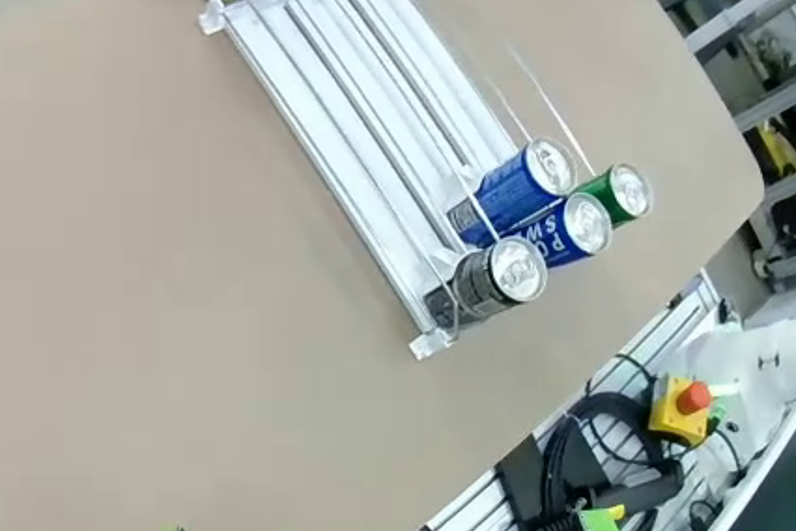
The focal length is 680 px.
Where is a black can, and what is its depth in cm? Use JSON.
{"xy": [505, 275], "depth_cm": 50.1}
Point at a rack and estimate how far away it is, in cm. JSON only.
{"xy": [400, 135], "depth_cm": 62.8}
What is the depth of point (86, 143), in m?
0.527
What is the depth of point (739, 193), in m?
0.840
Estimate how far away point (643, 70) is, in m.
0.808
